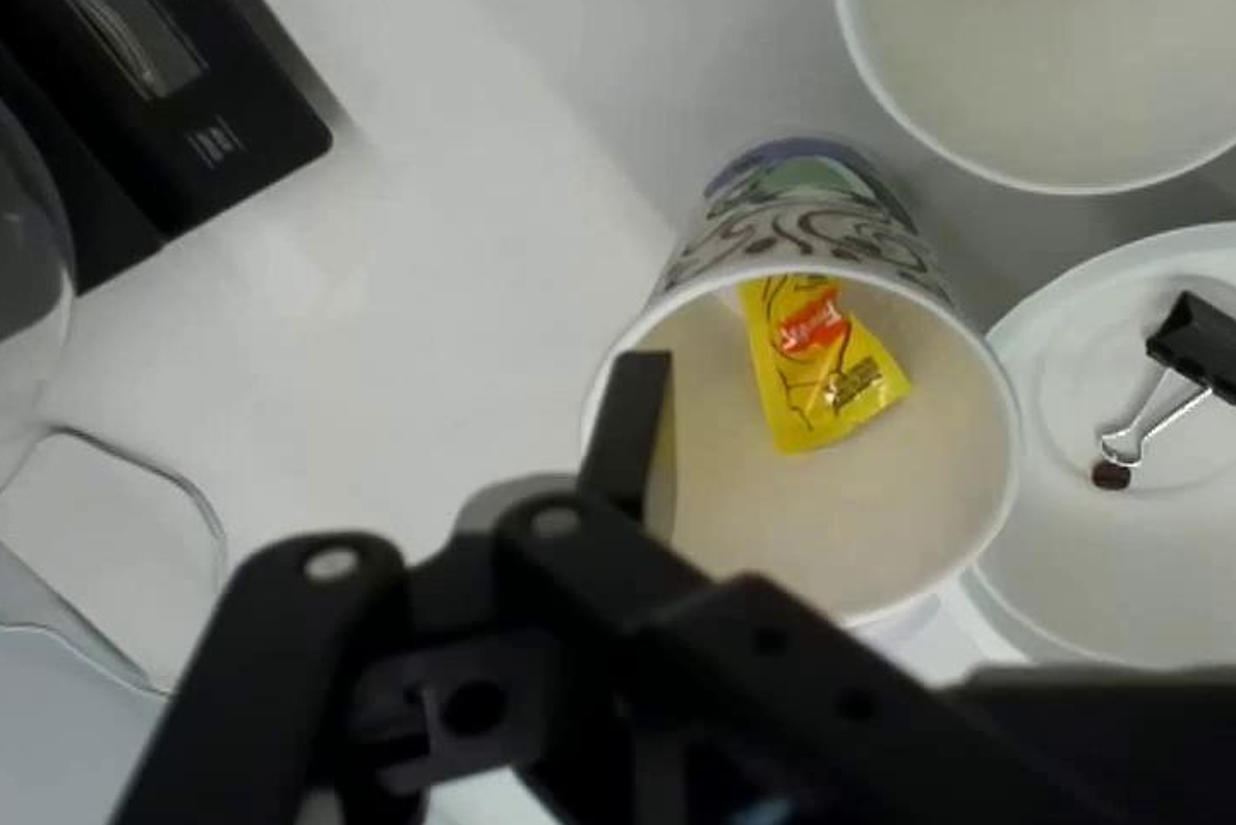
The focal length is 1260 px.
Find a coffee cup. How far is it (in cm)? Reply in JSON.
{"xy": [859, 517], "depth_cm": 28.1}
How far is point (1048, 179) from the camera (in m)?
0.225
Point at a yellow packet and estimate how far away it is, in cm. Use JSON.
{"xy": [816, 369], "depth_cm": 31.1}
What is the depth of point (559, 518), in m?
0.114
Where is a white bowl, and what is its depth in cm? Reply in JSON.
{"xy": [1185, 590], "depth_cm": 37.0}
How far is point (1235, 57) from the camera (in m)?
0.231
